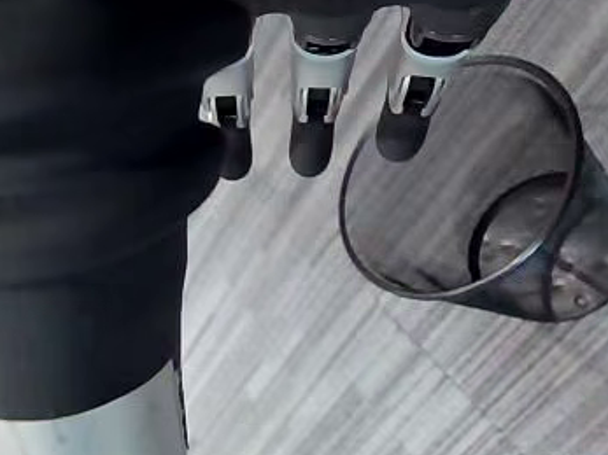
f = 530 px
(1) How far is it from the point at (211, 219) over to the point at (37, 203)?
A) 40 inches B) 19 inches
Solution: A
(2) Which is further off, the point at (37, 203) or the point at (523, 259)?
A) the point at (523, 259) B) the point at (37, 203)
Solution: A
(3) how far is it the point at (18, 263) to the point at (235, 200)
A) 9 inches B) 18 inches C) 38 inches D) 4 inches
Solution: C
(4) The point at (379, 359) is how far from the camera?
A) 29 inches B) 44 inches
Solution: A
